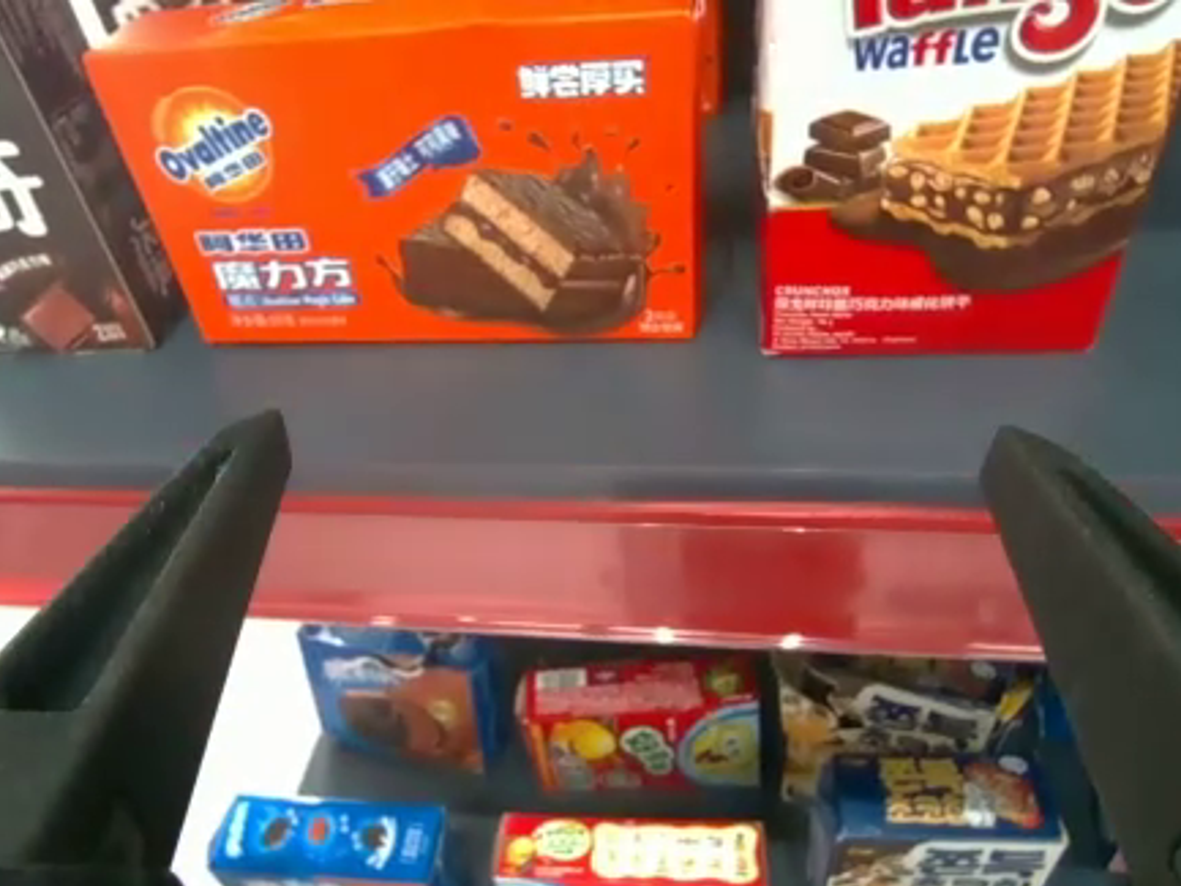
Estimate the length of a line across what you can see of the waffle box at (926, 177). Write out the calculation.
Real size ≈ 9.6 cm
Endpoints: (765, 177), (1152, 177)
Size in pixels = 1152 − 765 = 387 px
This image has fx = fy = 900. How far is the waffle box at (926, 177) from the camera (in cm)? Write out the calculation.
Depth = focal length × real size ÷ size in pixels = 900 × 9.6 ÷ 387 = 22.3 cm
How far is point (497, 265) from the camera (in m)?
0.275
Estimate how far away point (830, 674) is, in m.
0.503
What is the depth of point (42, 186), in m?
0.280
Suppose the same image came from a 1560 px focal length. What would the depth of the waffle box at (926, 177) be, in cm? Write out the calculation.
Depth = focal length × real size ÷ size in pixels = 1560 × 9.6 ÷ 387 = 38.7 cm
